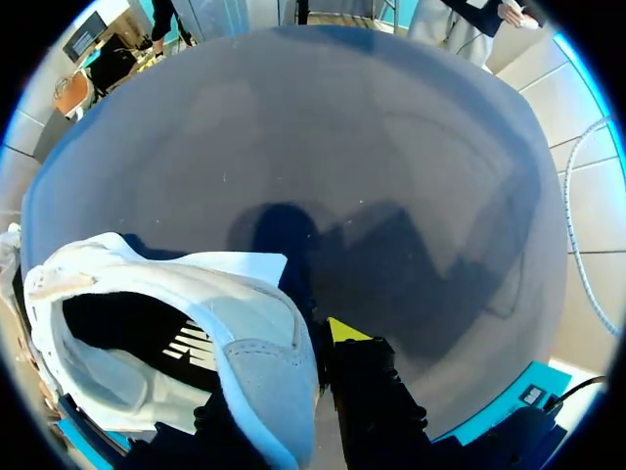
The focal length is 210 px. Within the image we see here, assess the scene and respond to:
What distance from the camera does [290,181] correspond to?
0.525ft

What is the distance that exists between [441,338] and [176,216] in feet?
0.913

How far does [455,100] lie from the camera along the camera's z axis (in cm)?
17.9

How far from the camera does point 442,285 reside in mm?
165

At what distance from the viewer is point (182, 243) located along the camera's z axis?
0.498 ft

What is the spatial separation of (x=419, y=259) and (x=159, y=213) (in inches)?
9.33

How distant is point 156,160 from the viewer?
0.152 m

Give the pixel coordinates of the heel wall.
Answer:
(259,367)

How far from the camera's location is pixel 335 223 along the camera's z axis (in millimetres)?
161

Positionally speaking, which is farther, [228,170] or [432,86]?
[432,86]

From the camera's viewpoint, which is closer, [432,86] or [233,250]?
[233,250]

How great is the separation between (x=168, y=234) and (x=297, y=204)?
0.118 meters

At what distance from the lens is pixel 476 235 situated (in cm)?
17.1

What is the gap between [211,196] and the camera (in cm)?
15.5

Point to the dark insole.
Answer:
[148, 338]

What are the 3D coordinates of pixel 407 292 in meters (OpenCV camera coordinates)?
(0.084, 0.046, 0.162)

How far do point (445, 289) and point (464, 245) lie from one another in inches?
1.96

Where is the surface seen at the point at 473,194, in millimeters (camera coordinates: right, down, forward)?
(180, -50, 173)
